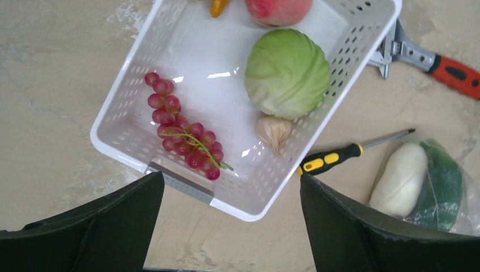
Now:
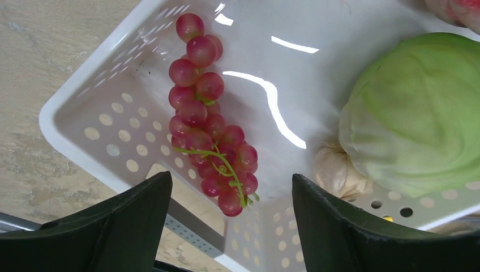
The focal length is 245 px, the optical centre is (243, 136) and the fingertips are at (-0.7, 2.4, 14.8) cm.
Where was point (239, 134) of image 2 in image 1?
[199, 126]
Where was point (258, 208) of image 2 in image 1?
[241, 183]
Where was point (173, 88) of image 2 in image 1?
[153, 112]
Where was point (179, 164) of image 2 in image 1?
[171, 157]
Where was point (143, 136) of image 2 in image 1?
[144, 145]
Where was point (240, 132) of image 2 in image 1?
[201, 125]
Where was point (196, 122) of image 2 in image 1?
[168, 122]
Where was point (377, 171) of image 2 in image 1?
[270, 105]
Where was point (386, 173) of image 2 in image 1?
[274, 103]
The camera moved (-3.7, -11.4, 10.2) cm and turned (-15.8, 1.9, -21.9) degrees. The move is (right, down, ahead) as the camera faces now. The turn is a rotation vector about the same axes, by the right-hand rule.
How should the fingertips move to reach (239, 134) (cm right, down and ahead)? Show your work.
In image 1: (199, 126)
Lens distortion: small
Without the rotation = (199, 126) rotated by (15.8, -1.9, 21.9) degrees = (209, 38)
Parallax in y = 38 - 134 = -96 px
Pixels from centre = 38 - 136 = -98 px
Depth = (focal length * move down - pixels from centre * move ahead) / parallax = (245 * (-11.4) - (-98) * 10.2) / (-96) = (-2793 - (-999.6)) / (-96) = -1793.4 / (-96) = 18.7 cm
Right of the camera = (x - centre x) * depth / focal length = (239 - 243) * 18.7 / 245 = -0.3 cm
Down from the camera = (y - centre y) * depth / focal length = (134 - 136) * 18.7 / 245 = -0.2 cm
From the fingertips = (right, down, depth) - fingertips = (-0.3, -0.2, 18.7) - (-0.7, 2.4, 14.8) = (0.4, -2.6, 3.9) cm
Is that point where the fingertips would close? no
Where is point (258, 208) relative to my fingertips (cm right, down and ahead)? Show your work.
In image 1: (241, 183)
Lens distortion: small
Without the rotation = (241, 183) rotated by (15.8, -1.9, 21.9) degrees = (229, 111)
Parallax in y = 111 - 208 = -97 px
Pixels from centre = 111 - 136 = -25 px
Depth = (focal length * move down - pixels from centre * move ahead) / parallax = (245 * (-11.4) - (-25) * 10.2) / (-97) = (-2793 - (-255)) / (-97) = -2538 / (-97) = 26.2 cm
Right of the camera = (x - centre x) * depth / focal length = (258 - 243) * 26.2 / 245 = 1.6 cm
Down from the camera = (y - centre y) * depth / focal length = (208 - 136) * 26.2 / 245 = 7.7 cm
From the fingertips = (right, down, depth) - fingertips = (1.6, 7.7, 26.2) - (-0.7, 2.4, 14.8) = (2.3, 5.3, 11.4) cm
Is that point where the fingertips would close? no
